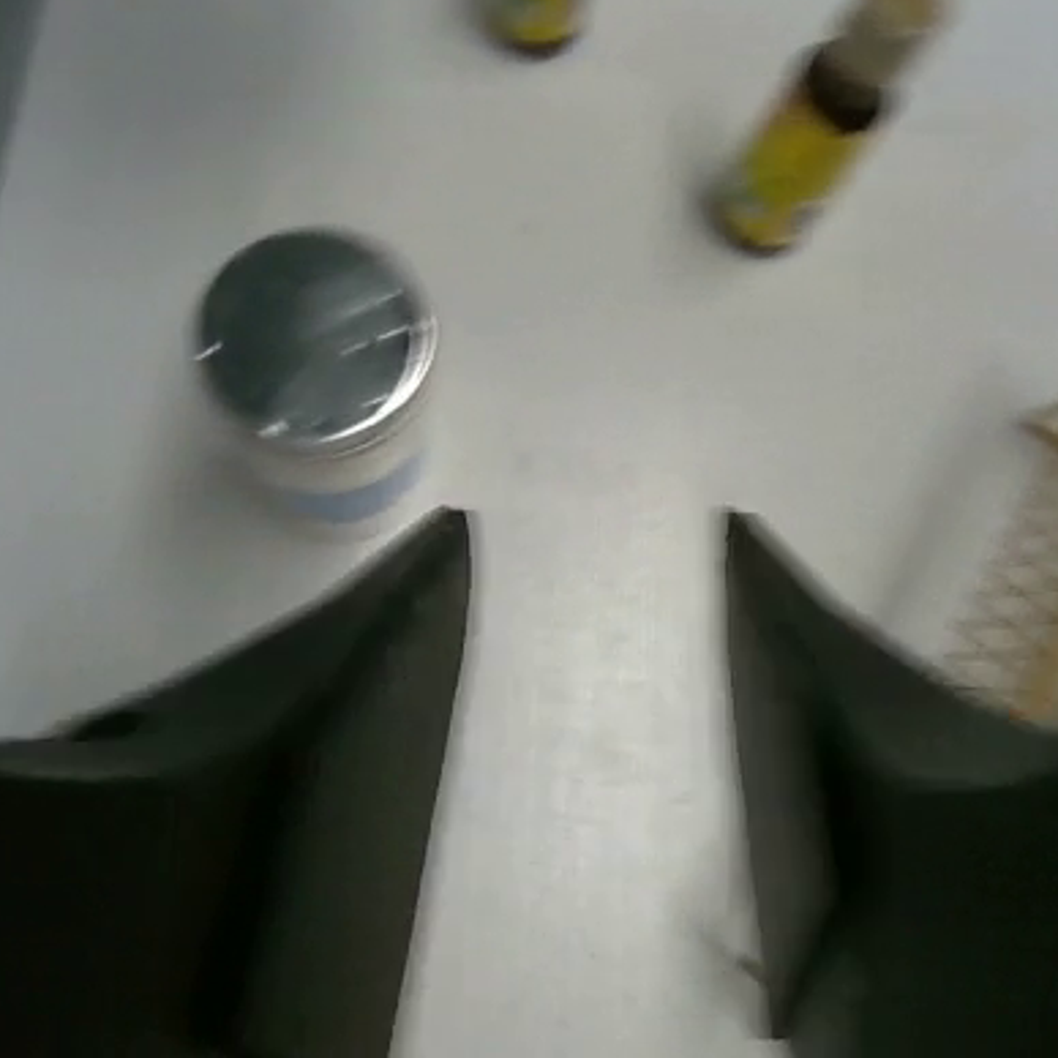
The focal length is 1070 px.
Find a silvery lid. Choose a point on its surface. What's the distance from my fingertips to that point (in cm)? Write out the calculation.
Where the fingertips would meet: pixel (593, 539), depth ≈ 14.9 cm
Silvery lid: pixel (314, 328), depth ≈ 26.6 cm
Forward = object depth - fingertip depth = 26.6 - 14.9 = 11.7 cm
Right of the fingertips ≈ -7.5 cm
Down from the fingertips ≈ -3.9 cm
Distance = sqrt(forward^2 + right^2 + down^2) = sqrt(11.7^2 + (-7.5)^2 + (-3.9)^2) = 14.4 cm
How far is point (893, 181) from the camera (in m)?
0.489
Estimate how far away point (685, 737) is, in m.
0.405
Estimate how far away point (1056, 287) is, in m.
0.492
